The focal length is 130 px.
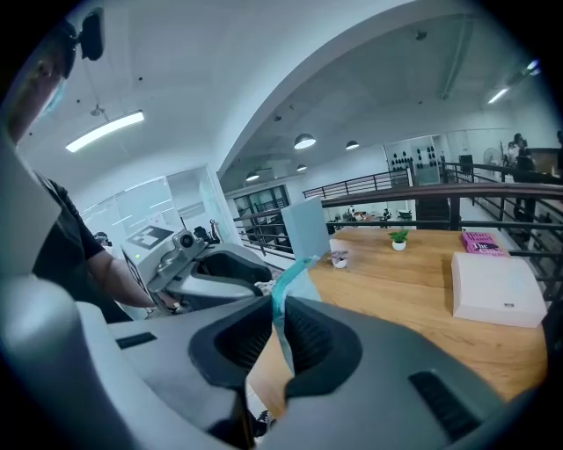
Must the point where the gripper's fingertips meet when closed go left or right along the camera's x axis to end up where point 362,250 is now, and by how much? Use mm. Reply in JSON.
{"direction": "right", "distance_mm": 429}

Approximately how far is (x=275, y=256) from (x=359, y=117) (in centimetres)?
554.6

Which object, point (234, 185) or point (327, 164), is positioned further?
point (327, 164)

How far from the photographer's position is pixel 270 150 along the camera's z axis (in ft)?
15.896

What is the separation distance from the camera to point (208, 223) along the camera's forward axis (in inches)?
185.66

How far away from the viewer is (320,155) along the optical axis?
547.7cm

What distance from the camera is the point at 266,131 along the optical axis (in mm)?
3510

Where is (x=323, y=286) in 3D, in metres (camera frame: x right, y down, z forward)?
(0.168, 0.223, 0.495)

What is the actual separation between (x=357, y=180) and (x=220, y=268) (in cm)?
672.5

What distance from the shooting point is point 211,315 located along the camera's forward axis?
6.5cm

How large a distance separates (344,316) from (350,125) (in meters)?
6.383

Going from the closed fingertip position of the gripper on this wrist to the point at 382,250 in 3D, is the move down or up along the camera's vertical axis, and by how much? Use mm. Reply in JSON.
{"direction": "down", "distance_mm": 47}

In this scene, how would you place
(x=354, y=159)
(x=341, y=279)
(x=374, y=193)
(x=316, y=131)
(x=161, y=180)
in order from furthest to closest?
(x=354, y=159)
(x=316, y=131)
(x=161, y=180)
(x=374, y=193)
(x=341, y=279)

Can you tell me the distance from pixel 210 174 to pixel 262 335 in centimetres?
310.1

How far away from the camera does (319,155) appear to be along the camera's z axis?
5500 millimetres

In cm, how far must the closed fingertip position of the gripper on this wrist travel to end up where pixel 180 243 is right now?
13.5

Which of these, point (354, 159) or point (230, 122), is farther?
point (354, 159)

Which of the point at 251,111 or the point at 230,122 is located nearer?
the point at 251,111

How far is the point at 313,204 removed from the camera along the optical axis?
633 millimetres

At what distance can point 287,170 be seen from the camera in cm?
573.4

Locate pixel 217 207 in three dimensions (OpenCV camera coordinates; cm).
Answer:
(-146.7, -52.1, 287.2)

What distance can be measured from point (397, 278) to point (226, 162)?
2770mm

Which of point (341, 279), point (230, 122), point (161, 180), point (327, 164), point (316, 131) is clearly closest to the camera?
point (341, 279)

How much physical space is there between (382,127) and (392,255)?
588.9 centimetres

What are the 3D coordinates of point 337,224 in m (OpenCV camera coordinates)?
(0.506, -0.052, 1.144)

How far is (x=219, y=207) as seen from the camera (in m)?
2.738

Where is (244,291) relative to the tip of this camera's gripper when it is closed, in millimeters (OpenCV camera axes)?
(-25, 0, 1)
